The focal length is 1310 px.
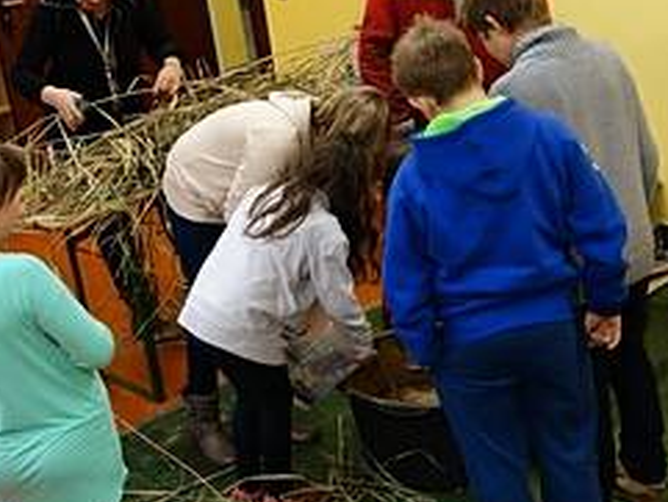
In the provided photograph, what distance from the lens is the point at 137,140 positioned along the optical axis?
4.25 metres

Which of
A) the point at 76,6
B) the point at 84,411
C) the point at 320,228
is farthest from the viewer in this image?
the point at 76,6

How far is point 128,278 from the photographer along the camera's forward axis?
4.29 metres

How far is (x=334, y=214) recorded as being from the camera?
3111 millimetres

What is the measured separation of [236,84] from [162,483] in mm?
1532

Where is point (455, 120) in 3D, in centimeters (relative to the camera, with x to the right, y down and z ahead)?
(23, -25, 250)

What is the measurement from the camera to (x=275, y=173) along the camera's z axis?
3267 mm

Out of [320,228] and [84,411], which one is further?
[320,228]

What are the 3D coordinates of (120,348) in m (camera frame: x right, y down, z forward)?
(-0.81, 0.37, 4.98)

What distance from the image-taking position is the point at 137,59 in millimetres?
4560

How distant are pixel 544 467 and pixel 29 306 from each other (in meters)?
1.15

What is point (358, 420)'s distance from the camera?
12.0ft

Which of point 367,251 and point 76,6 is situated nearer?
point 367,251

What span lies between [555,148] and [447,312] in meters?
0.40

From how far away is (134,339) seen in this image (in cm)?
491

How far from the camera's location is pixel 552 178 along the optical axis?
2.54 meters

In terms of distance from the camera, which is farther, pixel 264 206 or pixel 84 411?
pixel 264 206

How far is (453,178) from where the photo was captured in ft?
8.29

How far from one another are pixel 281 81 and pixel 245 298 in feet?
5.24

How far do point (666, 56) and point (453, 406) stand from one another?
2386mm

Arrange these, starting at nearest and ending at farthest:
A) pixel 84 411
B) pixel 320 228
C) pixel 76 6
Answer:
pixel 84 411
pixel 320 228
pixel 76 6

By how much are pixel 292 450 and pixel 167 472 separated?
15.4 inches

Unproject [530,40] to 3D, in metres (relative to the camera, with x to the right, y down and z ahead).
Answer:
(0.42, -0.45, 2.81)
